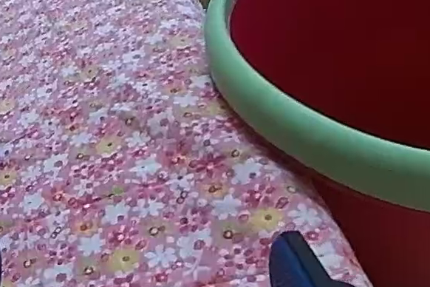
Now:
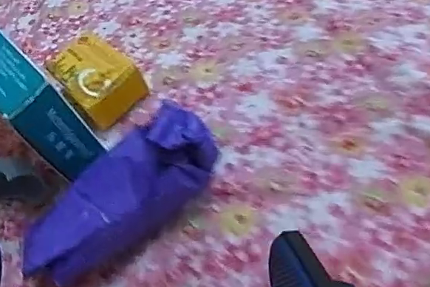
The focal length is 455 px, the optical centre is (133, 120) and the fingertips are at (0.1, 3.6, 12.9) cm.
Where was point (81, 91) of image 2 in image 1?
out of view
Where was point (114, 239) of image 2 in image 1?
out of view
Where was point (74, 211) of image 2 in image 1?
out of view
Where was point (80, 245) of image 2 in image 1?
out of view
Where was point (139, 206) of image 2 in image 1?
out of view
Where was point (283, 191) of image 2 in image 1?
[31, 159]
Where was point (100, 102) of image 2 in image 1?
out of view
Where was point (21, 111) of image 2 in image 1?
out of view
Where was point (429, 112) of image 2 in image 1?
[124, 99]
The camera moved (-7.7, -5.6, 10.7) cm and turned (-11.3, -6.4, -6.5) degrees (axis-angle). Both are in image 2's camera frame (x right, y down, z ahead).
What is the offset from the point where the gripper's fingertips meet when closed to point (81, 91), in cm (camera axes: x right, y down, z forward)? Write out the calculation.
Same point in image 1: out of view, so can't triangulate
Depth by eye ≈ 18.1 cm
Right of the camera = (x - centre x) × depth / focal length = (81 - 133) × 18.1 / 455 = -2.1 cm
Down from the camera = (y - centre y) × depth / focal length = (91 - 120) × 18.1 / 455 = -1.2 cm
Offset = (right, down, depth) - fingertips = (-2.1, -1.2, 18.1) - (0.1, 3.6, 12.9) = (-2.2, -4.8, 5.2) cm
If I closed now, would that point be between the fingertips? no
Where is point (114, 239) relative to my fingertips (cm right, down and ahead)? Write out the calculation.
Same point in image 1: out of view, so can't triangulate
Depth by eye ≈ 14.0 cm
Right of the camera = (x - centre x) × depth / focal length = (114 - 133) × 14.0 / 455 = -0.6 cm
Down from the camera = (y - centre y) × depth / focal length = (239 - 120) × 14.0 / 455 = 3.7 cm
Offset = (right, down, depth) - fingertips = (-0.6, 3.7, 14.0) - (0.1, 3.6, 12.9) = (-0.7, 0.1, 1.1) cm
If I closed now, would that point be between the fingertips? maybe
